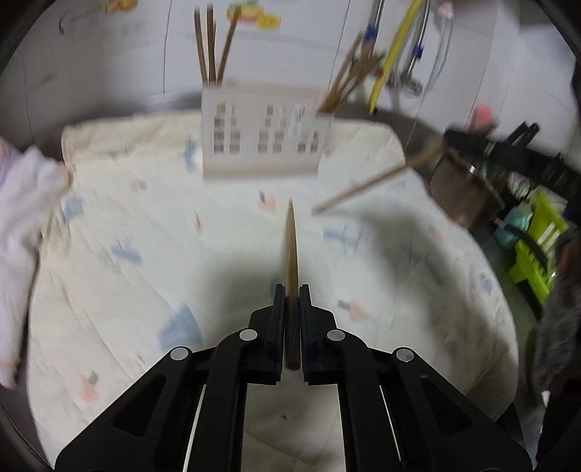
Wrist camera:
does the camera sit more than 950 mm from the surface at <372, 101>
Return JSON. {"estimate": false}
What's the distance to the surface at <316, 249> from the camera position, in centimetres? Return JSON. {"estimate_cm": 25.6}
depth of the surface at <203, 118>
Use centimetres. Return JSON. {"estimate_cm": 24.5}
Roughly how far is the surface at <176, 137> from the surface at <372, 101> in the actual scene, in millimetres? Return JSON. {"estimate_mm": 438}
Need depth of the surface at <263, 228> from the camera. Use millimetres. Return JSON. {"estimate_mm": 264}
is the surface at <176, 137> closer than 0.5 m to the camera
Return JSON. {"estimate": true}
